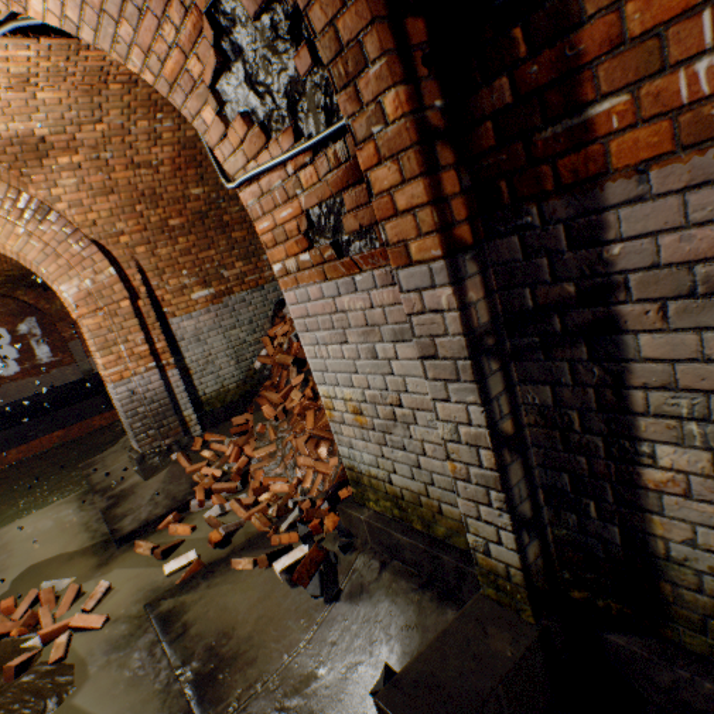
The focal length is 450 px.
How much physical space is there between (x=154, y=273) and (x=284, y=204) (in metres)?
4.91

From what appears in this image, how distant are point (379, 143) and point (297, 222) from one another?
1.01m

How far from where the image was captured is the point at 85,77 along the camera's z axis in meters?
4.44

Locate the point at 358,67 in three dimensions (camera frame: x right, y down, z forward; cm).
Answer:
(0, -92, 148)

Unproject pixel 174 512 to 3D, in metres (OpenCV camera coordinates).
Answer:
(-2.19, 1.88, 5.29)

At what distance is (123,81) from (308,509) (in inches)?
187

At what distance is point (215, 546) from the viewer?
176 inches

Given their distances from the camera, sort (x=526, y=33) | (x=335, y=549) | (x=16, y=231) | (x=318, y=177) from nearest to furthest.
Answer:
(x=526, y=33), (x=318, y=177), (x=335, y=549), (x=16, y=231)

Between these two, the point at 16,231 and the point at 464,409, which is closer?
the point at 464,409

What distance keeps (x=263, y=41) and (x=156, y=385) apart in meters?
5.42

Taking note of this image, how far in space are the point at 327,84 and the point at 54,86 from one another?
4.11 m

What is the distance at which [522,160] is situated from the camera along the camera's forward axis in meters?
1.45

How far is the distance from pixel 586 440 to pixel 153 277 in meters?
6.46

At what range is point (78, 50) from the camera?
4.01 metres

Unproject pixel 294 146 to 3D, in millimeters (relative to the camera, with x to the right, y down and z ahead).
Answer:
(-294, -977, 2148)

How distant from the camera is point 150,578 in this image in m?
4.29

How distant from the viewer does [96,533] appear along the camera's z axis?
5.64 metres

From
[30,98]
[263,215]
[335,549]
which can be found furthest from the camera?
[30,98]

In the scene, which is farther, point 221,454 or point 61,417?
point 61,417

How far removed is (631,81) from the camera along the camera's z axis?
1.17 metres

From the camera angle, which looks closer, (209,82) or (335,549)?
(209,82)

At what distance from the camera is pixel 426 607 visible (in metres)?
2.46

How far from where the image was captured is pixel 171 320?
684 centimetres
